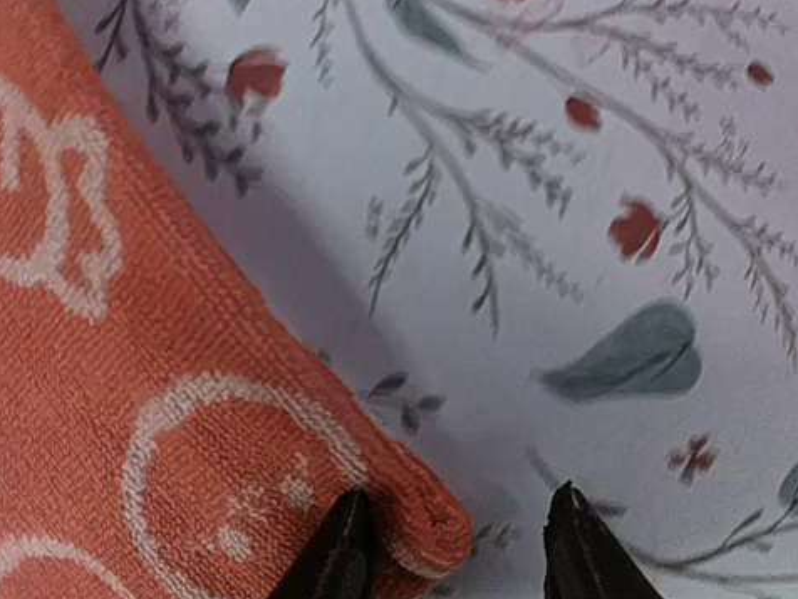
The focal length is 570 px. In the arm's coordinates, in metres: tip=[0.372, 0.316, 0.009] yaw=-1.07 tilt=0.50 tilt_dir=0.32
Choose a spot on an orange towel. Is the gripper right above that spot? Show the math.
Orange towel: pixel (134, 448)
Going straight down, the gripper lands at: (459, 515)
Gap right in the picture ~ -0.059 m
Gap up in the picture ~ 0.013 m
Picture right, in the arm's axes = (cos(yaw), sin(yaw)) = (cos(-1.07), sin(-1.07)) = (0.480, -0.877)
Picture up, in the arm's axes = (-sin(yaw), cos(yaw)) = (0.877, 0.480)
Move = gap right * picture right + gap up * picture up = -0.059 * (0.480, -0.877) + 0.013 * (0.877, 0.480) = (-0.017, 0.058) m
Target = tip + move = (0.372, 0.316) + (-0.017, 0.058) = (0.355, 0.374) m
Distance to move = sqrt((-0.017)**2 + 0.058**2) = 0.060 m
Lined up (within 0.02 m)? 0.060 >= 0.02, so no
